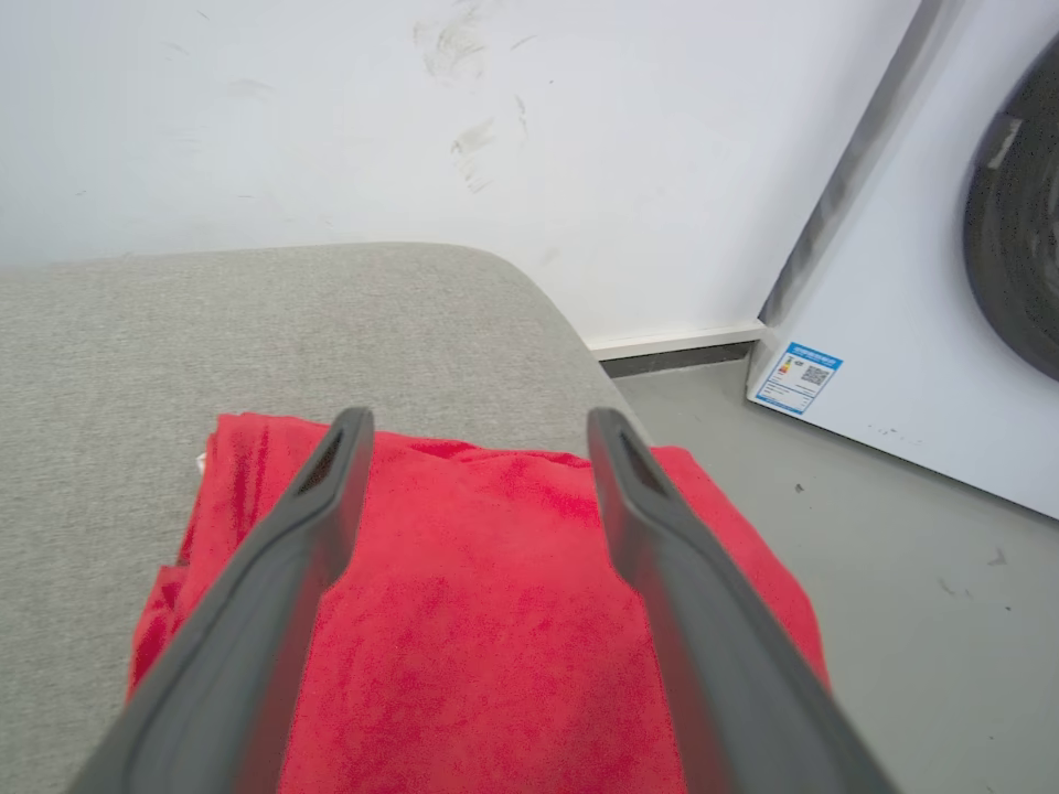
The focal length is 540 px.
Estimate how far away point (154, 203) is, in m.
0.501
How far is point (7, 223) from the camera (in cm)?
47.3
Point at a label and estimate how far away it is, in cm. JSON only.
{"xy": [805, 371], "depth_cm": 79.1}
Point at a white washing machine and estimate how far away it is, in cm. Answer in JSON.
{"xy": [972, 345], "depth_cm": 67.7}
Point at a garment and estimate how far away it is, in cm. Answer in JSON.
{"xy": [481, 690], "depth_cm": 14.6}
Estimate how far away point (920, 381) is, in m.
0.732
